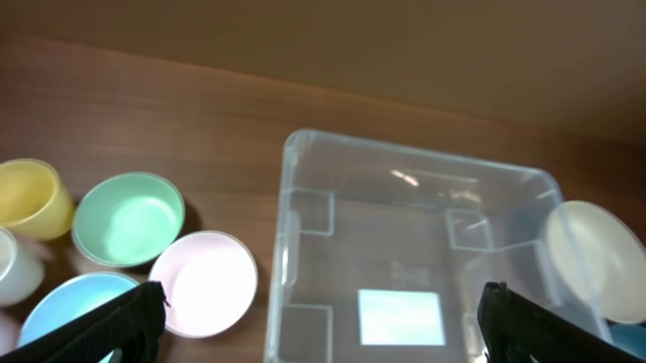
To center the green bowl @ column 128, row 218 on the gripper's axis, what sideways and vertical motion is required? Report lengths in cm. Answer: 25.9 centimeters to the left, 16.1 centimeters down
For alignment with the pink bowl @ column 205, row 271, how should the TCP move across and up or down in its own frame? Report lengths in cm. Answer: 15.3 centimeters to the left, 21.8 centimeters down
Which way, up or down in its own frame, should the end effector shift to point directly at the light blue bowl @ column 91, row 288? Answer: down
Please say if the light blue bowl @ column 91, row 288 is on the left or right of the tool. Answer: left
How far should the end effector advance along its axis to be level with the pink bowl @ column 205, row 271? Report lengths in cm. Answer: around 25.7 centimeters
